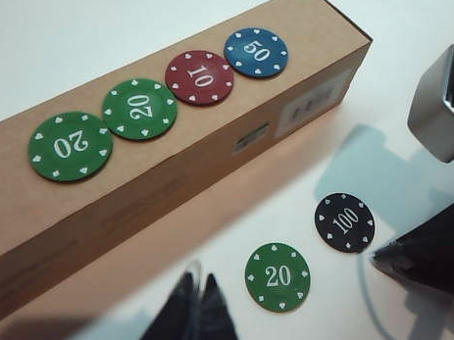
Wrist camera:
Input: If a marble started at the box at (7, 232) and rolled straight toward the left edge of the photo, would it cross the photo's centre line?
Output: no
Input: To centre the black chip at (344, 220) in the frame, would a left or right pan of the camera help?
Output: right
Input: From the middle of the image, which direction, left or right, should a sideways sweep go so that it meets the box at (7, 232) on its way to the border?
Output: left
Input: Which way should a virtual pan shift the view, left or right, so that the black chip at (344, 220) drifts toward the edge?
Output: left
